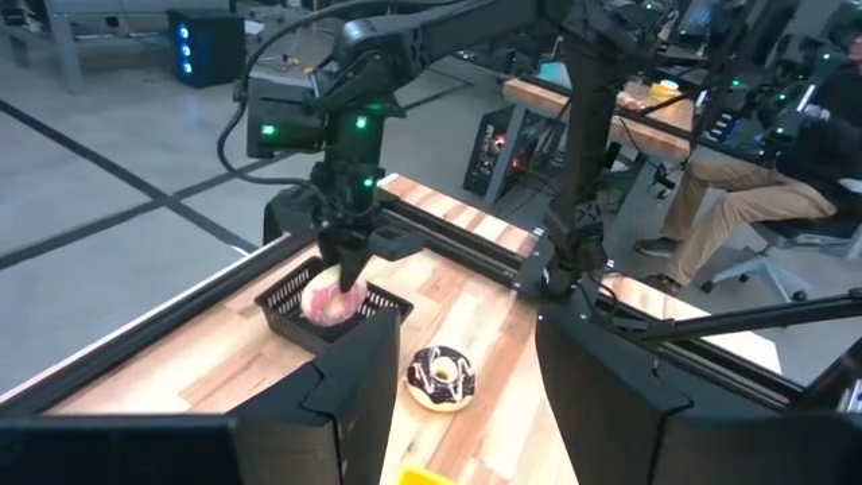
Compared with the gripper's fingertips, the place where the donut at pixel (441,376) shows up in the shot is lower.
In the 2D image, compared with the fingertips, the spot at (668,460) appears lower.
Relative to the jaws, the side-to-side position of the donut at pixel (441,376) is 0.3 cm left.
